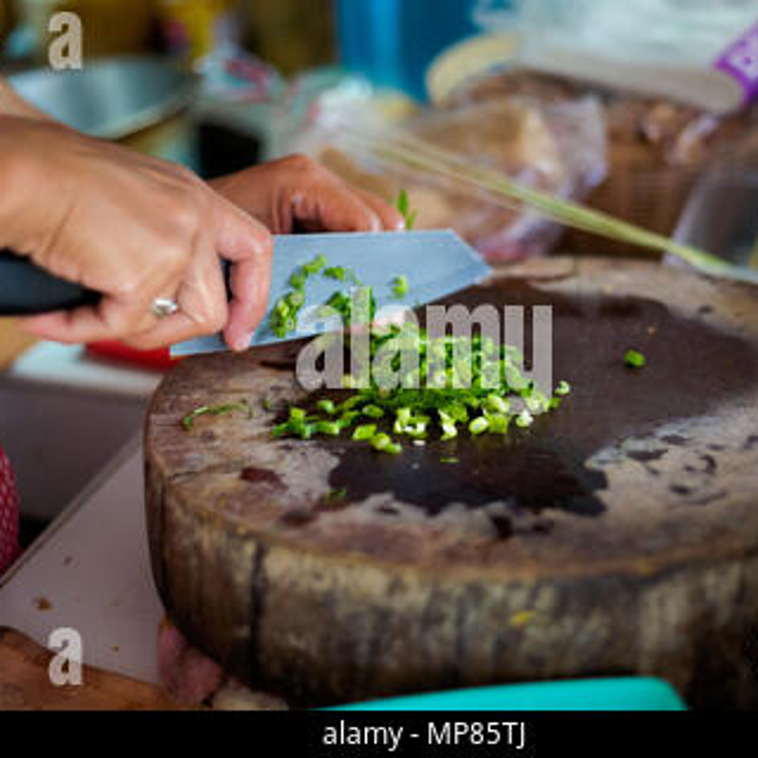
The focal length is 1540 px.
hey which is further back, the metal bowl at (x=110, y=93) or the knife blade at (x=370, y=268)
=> metal bowl
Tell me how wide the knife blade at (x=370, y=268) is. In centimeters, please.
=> 4.3
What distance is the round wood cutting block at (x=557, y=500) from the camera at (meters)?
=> 0.676
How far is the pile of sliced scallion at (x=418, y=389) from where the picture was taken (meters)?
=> 0.756
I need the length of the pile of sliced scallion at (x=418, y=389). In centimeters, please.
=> 17.9
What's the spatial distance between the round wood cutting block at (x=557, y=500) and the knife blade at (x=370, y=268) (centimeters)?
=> 19.7
